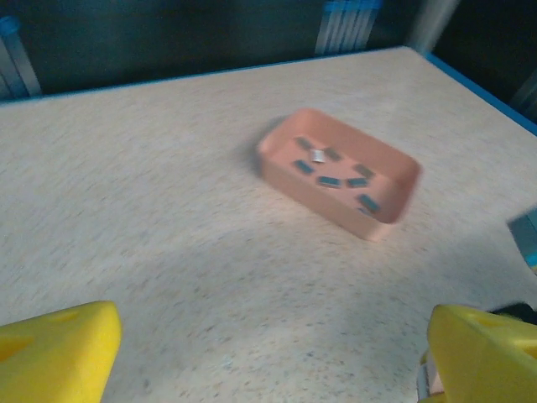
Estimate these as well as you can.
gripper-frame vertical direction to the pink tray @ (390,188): down
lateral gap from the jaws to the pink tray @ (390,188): 6.1 in to the right
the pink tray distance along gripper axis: 12.9 in
